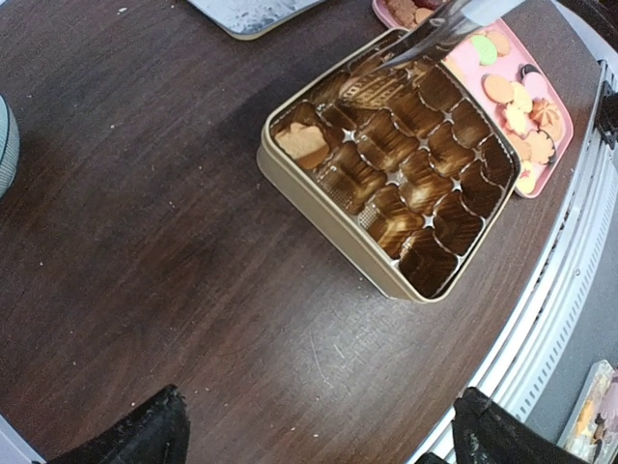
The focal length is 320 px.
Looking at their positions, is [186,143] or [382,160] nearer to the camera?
[186,143]

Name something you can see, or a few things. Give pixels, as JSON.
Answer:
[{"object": "ridged tan cookie", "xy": [372, 89]}]

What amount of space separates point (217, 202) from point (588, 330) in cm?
52.0

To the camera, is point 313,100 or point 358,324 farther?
point 358,324

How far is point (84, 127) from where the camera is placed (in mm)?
221

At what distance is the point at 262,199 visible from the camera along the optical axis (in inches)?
10.11

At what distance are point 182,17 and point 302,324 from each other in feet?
1.024

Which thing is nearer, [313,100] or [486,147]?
[313,100]

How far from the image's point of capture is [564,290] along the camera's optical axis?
1.129 ft

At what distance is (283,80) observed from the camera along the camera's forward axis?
271 millimetres

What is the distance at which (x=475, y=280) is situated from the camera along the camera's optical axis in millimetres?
304

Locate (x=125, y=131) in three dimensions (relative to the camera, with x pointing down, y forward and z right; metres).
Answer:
(-0.093, 0.231, -0.162)

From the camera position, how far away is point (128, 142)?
0.231m

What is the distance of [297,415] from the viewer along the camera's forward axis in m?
0.247

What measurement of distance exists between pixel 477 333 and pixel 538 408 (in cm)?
17.2

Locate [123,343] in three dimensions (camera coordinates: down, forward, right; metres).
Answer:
(0.080, 0.217, -0.153)

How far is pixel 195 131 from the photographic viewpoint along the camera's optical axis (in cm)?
24.7

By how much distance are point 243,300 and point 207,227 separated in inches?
2.48
